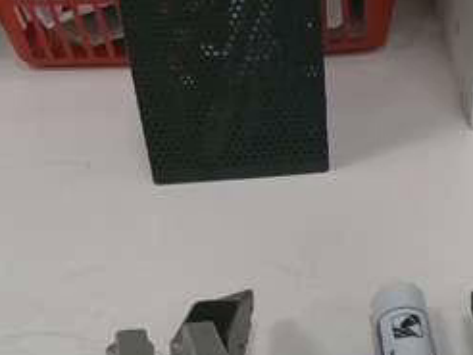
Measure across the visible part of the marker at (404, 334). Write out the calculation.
True size ≈ 1.6 cm
Edge pixels: (375, 340), (430, 329)
Size in the image = √((430 - 375)² + (340 - 329)²) = 56 px
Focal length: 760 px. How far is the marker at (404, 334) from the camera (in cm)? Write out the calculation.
Depth = focal length · true size / size in the image = 760 · 1.6 / 56 = 21.7 cm
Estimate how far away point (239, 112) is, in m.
0.29
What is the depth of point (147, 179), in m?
0.31
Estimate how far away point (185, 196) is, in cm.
29.8
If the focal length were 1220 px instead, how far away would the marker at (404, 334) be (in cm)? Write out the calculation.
Depth = focal length · true size / size in the image = 1220 · 1.6 / 56 = 34.9 cm
